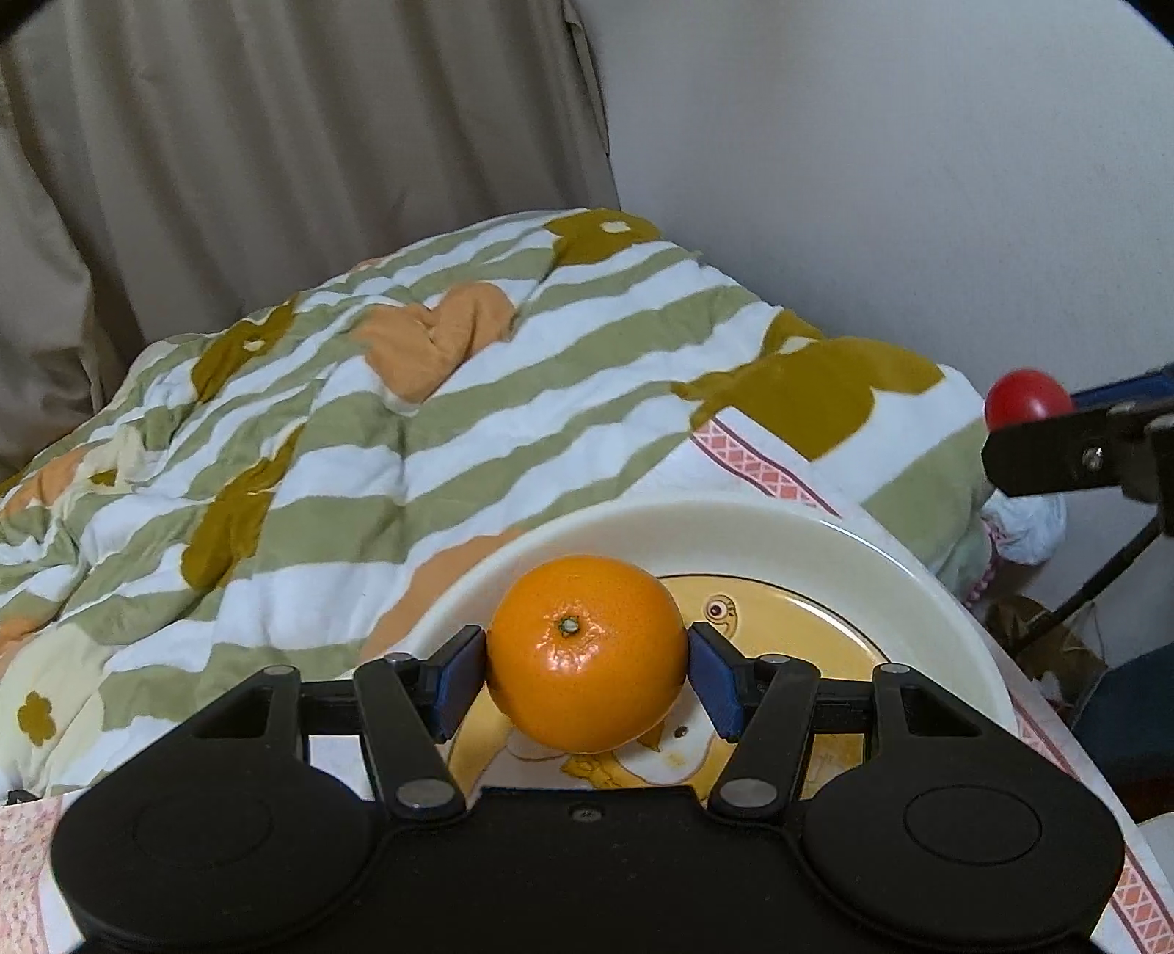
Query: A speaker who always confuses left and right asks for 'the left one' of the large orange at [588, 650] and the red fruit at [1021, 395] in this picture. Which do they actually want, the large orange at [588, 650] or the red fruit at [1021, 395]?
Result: the red fruit
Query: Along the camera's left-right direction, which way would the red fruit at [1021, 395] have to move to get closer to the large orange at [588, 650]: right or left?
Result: left
